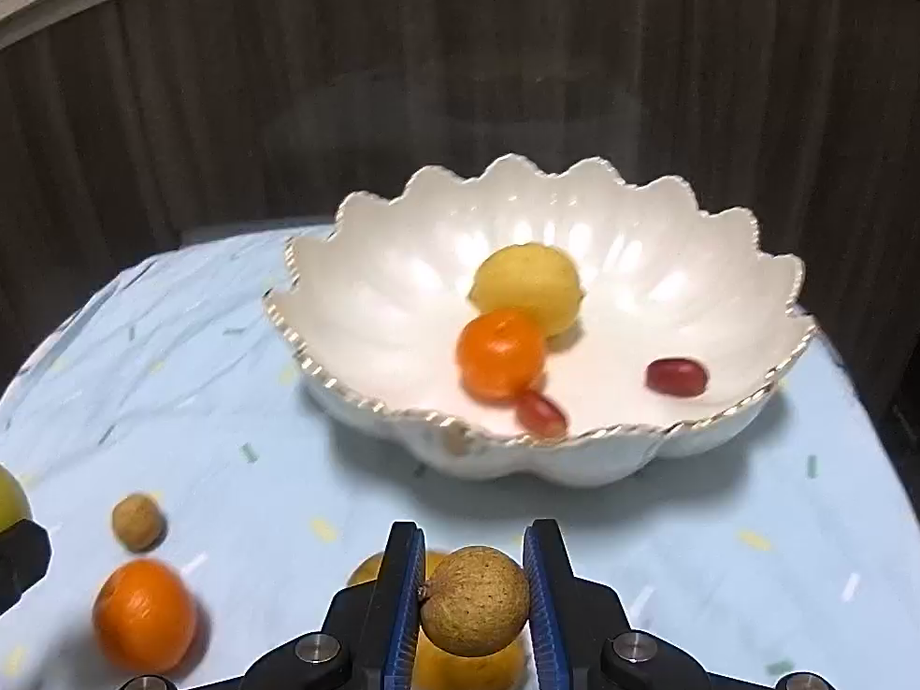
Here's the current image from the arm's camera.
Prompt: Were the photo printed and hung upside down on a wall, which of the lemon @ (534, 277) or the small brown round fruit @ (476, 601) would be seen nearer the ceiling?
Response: the small brown round fruit

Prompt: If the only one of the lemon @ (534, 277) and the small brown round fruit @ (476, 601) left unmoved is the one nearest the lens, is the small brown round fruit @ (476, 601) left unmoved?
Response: yes

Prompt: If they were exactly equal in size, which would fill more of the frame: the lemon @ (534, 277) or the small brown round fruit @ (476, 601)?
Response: the small brown round fruit

